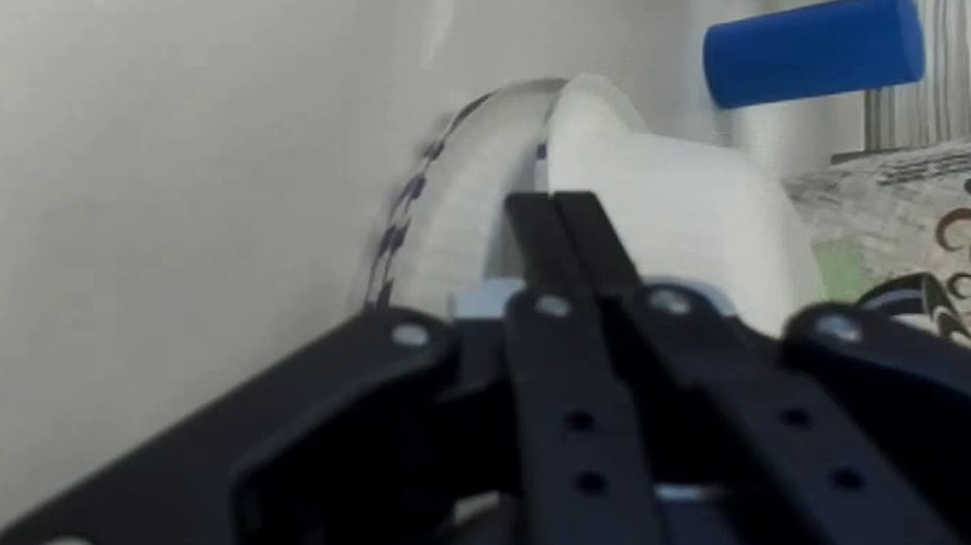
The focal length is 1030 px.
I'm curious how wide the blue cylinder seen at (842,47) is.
1.1 in
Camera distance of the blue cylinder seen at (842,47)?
12.5 in
